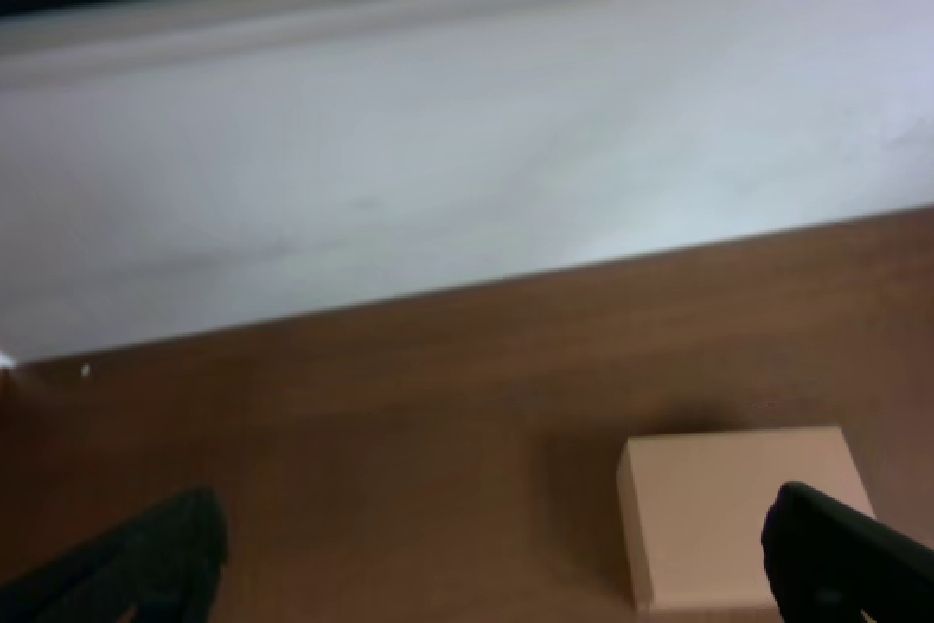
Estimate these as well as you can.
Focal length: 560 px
Query: left or right of the jaws: the box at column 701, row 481
Reply in plain English.
Result: In this image, the box sits on the gripper's right.
Query: Along the gripper's axis, how far is the box ahead of the jaws? Reply in plain English.
Result: Only counting the approach direction, the box is forward of the fingertip plane by 31 centimetres.
